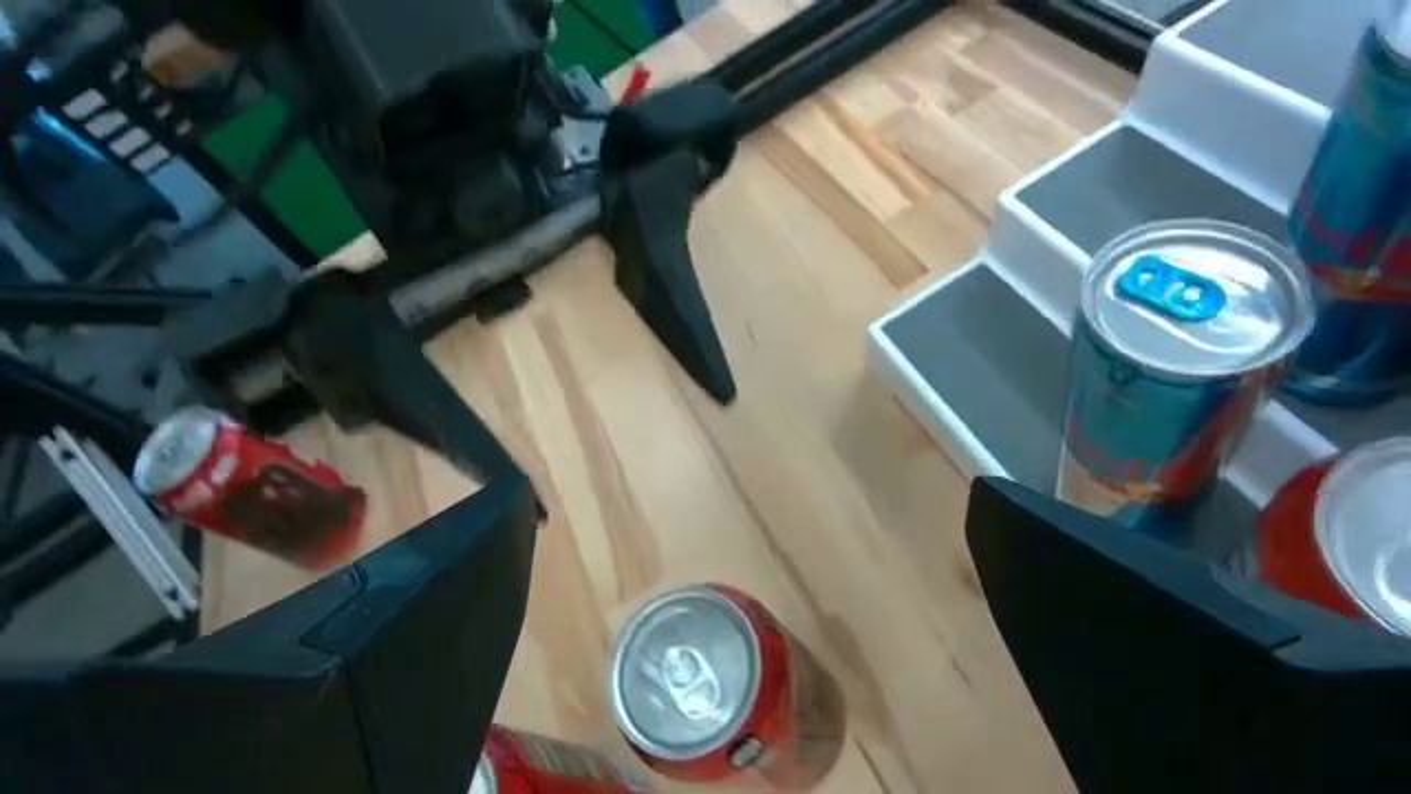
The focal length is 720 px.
Q: Passing an item from the spot of the red can @ (267, 497) to the spot of the blue-and-silver can @ (1193, 323), which image direction does it move: left or right?
A: Right.
Q: To find the red can @ (267, 497) in the image after spotting the blue-tabbed can @ (1350, 219), should I look right or left?
A: Left.
Q: Flicking between left and right images of a stereo camera here, which would appear to jump less: the blue-tabbed can @ (1350, 219) or the red can @ (267, 497)?
A: The red can.
Q: Is the horizontal gap from the blue-and-silver can @ (1193, 323) to the left edge bigger than half the image width?
A: Yes.
